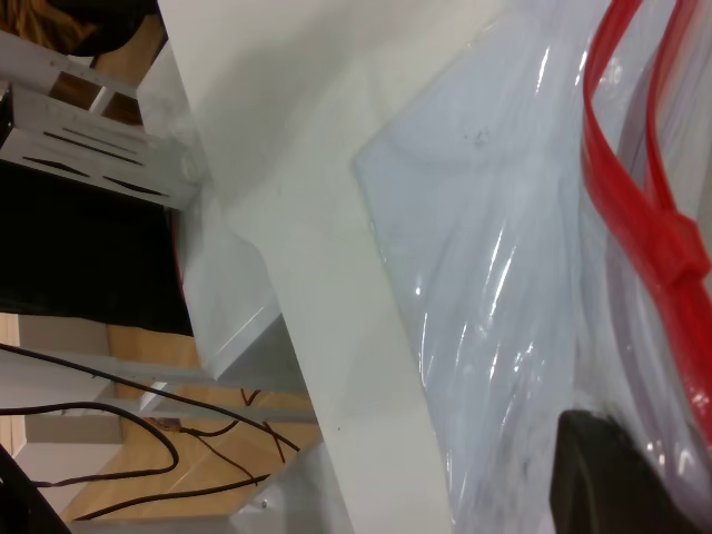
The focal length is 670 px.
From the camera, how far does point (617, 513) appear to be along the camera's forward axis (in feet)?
0.296

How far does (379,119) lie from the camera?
394 millimetres

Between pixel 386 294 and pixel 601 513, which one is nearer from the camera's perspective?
pixel 601 513

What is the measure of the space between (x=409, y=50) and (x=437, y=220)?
0.350ft

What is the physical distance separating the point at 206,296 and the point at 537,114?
837mm

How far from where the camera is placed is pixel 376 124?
0.396 metres

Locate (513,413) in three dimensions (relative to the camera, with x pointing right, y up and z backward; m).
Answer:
(0.070, -0.060, -0.292)

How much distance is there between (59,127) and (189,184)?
0.717 ft

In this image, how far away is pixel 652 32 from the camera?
0.883 ft

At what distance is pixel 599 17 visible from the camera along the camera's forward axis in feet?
0.958

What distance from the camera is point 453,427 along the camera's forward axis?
0.319 metres

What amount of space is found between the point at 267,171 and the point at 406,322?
17.5cm

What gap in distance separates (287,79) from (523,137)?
0.696 ft

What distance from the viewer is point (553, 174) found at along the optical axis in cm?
29.5

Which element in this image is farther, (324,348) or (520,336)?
(324,348)

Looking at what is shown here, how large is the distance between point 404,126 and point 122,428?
1.971 m

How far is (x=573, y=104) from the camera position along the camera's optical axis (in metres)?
0.292

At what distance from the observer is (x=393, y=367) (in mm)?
355

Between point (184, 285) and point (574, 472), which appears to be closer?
point (574, 472)

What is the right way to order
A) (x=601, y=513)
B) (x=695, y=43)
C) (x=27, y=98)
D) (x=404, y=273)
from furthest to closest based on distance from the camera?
(x=27, y=98) → (x=404, y=273) → (x=695, y=43) → (x=601, y=513)

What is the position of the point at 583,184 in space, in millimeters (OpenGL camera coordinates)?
(95, 36, -278)

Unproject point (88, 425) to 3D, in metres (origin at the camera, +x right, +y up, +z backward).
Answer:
(-0.773, -0.452, -2.018)

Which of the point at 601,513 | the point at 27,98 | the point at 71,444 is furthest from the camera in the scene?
the point at 71,444
